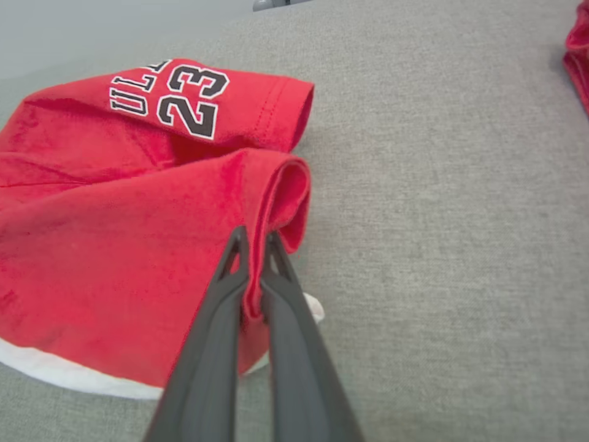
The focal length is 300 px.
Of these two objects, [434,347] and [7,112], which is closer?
[434,347]

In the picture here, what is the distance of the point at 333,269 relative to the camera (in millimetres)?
153

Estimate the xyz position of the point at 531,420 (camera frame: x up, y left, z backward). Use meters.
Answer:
(-0.075, -0.089, -0.121)

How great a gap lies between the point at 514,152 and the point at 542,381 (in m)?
0.109

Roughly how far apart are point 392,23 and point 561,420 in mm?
263

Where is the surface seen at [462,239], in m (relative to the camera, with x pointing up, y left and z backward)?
(-0.009, -0.079, -0.151)

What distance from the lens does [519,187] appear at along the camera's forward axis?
0.522 feet

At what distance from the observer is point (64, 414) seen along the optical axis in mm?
142

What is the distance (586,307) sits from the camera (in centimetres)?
13.3

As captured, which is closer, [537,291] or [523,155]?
[537,291]

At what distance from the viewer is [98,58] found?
1.033 ft

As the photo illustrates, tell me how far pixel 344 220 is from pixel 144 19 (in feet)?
2.176

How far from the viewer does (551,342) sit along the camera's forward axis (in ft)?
0.426

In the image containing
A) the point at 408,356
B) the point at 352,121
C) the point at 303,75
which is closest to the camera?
the point at 408,356

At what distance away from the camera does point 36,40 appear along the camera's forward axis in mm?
605

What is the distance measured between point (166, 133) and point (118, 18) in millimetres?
623

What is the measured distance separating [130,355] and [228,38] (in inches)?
10.89

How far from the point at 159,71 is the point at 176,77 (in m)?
0.012

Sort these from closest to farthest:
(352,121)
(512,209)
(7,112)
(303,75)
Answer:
1. (512,209)
2. (352,121)
3. (303,75)
4. (7,112)

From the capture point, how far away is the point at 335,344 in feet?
0.456

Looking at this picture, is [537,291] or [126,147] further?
[126,147]

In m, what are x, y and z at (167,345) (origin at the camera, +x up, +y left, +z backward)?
(-0.056, 0.058, -0.131)

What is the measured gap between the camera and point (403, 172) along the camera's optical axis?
0.171 metres
